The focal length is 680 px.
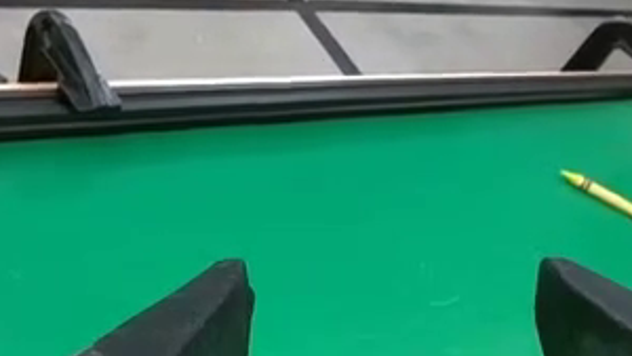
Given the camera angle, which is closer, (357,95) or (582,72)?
(357,95)

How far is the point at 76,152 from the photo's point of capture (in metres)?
0.307

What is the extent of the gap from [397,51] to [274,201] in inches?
44.47

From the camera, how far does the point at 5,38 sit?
0.987m

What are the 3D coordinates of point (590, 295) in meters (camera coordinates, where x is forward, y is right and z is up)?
(0.088, 0.036, -0.015)

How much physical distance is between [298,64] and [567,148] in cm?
79.9

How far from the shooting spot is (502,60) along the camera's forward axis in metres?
1.595

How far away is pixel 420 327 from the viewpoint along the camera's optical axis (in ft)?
1.055

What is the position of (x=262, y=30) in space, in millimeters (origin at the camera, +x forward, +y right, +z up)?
(1272, -100, 275)

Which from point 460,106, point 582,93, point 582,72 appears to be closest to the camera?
point 460,106

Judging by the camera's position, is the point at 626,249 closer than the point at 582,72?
Yes

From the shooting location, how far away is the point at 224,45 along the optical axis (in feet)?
3.917

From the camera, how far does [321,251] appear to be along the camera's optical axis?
1.081 ft

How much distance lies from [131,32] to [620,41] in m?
0.771

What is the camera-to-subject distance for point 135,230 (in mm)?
291

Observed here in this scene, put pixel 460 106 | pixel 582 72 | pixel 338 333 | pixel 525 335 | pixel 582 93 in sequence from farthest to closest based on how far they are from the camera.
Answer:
1. pixel 582 72
2. pixel 582 93
3. pixel 460 106
4. pixel 525 335
5. pixel 338 333

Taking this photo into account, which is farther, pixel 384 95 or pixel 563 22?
pixel 563 22

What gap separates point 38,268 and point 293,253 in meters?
0.113

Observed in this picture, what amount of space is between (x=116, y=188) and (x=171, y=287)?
5.4 cm

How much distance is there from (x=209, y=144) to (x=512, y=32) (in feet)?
4.988

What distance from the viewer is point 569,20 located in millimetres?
1939

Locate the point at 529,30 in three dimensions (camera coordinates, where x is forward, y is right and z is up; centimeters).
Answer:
(177.2, 56.1, 38.7)

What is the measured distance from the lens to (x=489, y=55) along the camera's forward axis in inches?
62.10
